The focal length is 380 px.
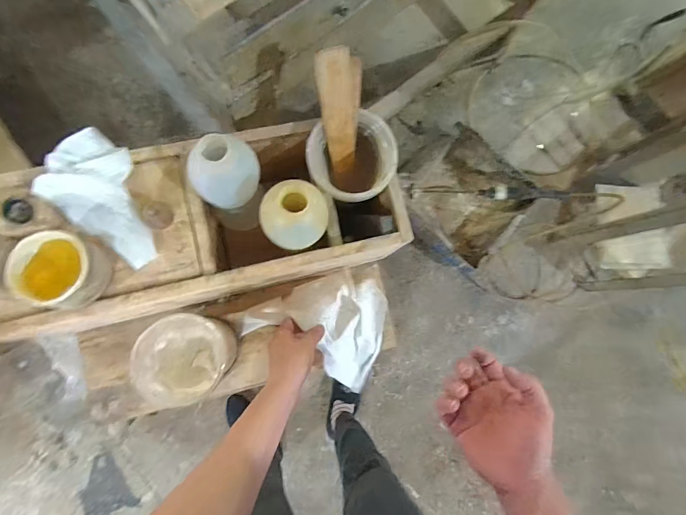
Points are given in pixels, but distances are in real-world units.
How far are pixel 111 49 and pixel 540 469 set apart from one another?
1.572 m

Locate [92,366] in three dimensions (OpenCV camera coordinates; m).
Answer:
(-0.401, 0.174, 0.610)

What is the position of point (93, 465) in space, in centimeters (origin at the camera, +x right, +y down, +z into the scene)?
(-71.5, 59.5, 109.4)

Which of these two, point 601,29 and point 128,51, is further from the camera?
point 601,29

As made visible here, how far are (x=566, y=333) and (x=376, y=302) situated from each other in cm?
99.8

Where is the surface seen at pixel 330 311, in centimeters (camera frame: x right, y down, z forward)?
(-1.9, 8.2, 58.2)

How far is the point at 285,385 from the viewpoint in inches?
17.76

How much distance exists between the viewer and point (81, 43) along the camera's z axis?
1.217 metres

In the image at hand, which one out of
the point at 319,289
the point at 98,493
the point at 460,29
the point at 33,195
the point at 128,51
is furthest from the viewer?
the point at 460,29

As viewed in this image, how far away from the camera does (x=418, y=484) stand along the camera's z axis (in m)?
1.200

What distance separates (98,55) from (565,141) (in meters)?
1.644

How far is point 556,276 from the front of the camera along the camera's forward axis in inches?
52.05

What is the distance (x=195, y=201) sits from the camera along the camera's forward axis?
48.0cm

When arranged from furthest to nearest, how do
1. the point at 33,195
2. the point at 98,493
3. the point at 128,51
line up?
the point at 128,51 > the point at 98,493 > the point at 33,195

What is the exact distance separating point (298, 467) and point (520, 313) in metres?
0.873

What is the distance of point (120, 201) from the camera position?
1.463 feet

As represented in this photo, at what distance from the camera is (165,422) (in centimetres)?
111.4

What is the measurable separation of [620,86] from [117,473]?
6.828ft

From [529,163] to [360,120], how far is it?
3.684 ft

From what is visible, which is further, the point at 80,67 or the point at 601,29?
the point at 601,29

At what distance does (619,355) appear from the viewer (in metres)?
1.331

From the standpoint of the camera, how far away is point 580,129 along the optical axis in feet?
4.486

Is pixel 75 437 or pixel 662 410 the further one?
pixel 662 410
